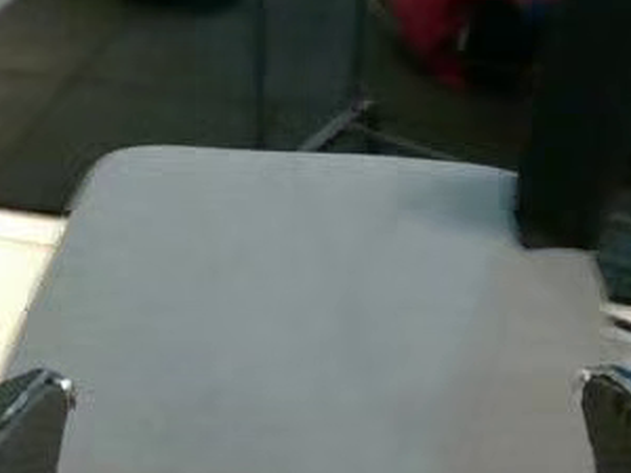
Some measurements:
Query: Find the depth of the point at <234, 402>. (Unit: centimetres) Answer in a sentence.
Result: In this image, the depth of the point at <234, 402> is roughly 67.9 cm.
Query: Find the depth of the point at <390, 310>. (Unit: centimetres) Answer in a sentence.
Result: In this image, the depth of the point at <390, 310> is roughly 77.0 cm.
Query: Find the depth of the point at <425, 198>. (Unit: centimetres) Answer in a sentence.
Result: In this image, the depth of the point at <425, 198> is roughly 90.6 cm.
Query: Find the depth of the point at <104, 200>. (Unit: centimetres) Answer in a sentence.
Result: In this image, the depth of the point at <104, 200> is roughly 91.8 cm.
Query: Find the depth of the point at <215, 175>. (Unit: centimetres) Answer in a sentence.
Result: In this image, the depth of the point at <215, 175> is roughly 95.6 cm.
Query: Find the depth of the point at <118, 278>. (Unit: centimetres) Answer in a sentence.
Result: In this image, the depth of the point at <118, 278> is roughly 82.1 cm.
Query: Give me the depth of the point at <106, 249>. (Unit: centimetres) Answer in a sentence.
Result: Looking through the camera, the point at <106, 249> is about 85.7 cm away.
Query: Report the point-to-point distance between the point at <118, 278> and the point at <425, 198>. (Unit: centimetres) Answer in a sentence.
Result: The real-world distance between the point at <118, 278> and the point at <425, 198> is approximately 32.4 cm.
